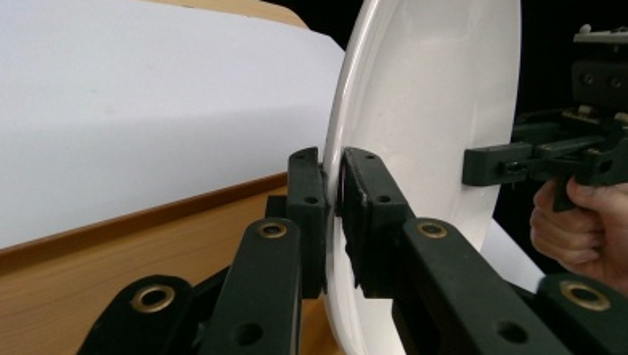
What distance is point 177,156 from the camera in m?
0.249

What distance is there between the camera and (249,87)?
0.355m

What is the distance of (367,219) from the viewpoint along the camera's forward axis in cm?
8.1

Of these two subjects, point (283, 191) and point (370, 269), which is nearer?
point (370, 269)

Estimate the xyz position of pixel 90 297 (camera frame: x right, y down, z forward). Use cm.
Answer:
(-10.6, 5.7, 16.3)

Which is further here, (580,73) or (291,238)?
(580,73)

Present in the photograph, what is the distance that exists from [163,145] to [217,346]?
0.226m

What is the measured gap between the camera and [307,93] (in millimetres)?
418

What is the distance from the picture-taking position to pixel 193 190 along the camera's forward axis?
9.38 inches

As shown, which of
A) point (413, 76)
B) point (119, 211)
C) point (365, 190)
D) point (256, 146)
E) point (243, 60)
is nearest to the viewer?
point (365, 190)

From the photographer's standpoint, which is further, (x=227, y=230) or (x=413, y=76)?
(x=227, y=230)

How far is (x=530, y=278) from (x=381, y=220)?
0.462 metres

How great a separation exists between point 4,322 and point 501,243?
49.4 cm

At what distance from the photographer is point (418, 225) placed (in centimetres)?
7.7

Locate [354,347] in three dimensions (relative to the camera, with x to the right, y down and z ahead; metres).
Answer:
(0.014, 0.061, 0.125)

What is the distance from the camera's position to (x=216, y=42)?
0.372 meters

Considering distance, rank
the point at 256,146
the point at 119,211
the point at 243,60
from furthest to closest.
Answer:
the point at 243,60 → the point at 256,146 → the point at 119,211

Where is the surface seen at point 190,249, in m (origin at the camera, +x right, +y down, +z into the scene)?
(-0.074, 0.043, 0.207)

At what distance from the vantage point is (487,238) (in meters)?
0.446

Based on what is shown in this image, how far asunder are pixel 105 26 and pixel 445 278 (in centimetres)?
33.5

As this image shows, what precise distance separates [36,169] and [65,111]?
1.94 inches

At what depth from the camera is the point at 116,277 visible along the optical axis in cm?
17.4

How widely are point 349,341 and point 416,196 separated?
9.3 cm
